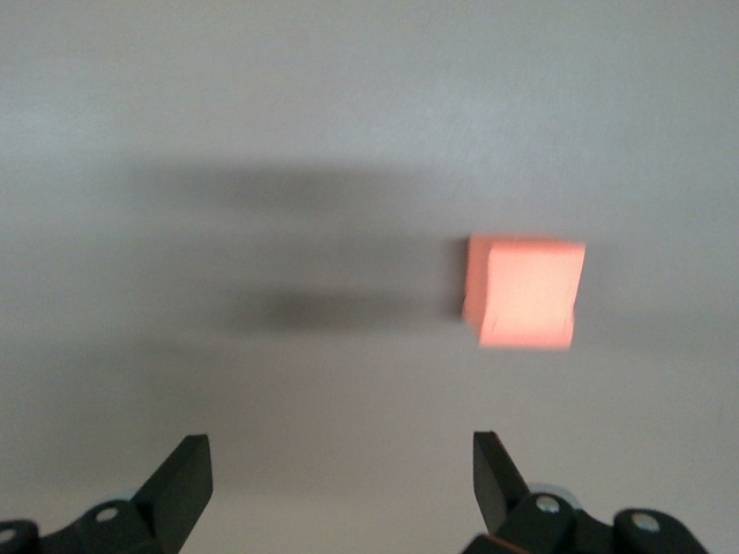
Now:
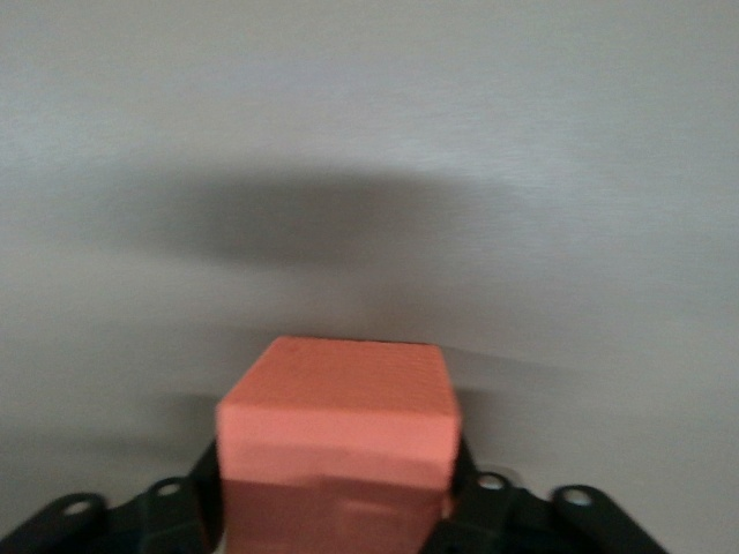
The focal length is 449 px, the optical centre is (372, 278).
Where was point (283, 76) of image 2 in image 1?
[467, 101]
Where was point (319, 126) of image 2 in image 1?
[485, 124]
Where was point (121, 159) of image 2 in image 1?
[384, 149]
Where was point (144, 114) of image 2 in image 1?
[396, 125]
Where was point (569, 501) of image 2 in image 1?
on the gripper
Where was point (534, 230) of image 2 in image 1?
[591, 167]
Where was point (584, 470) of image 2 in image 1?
[619, 287]
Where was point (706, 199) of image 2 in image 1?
[673, 145]
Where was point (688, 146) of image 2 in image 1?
[664, 120]
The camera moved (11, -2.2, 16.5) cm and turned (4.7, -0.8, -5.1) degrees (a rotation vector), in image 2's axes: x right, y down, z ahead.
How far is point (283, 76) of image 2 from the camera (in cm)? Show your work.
Match in image 1: (467, 101)
Lens distortion: small
Corrected for the turn = (467, 101) rotated by (-4.7, 0.8, 5.1) degrees = (484, 151)
Parallax in x = 484 - 283 = 201 px
Pixels from centre = 484 - 372 = 112 px
Depth = (focal length * move right - pixels from centre * move ahead) / parallax = (449 * 11 - 112 * 16.5) / 201 = (4939 - 1848) / 201 = 3091 / 201 = 15.4 cm
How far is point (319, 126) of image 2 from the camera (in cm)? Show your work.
Match in image 1: (485, 124)
Lens distortion: small
Corrected for the turn = (485, 124) rotated by (-4.7, 0.8, 5.1) degrees = (500, 174)
Parallax in x = 500 - 319 = 181 px
Pixels from centre = 500 - 372 = 128 px
Depth = (focal length * move right - pixels from centre * move ahead) / parallax = (449 * 11 - 128 * 16.5) / 181 = (4939 - 2112) / 181 = 2827 / 181 = 15.6 cm
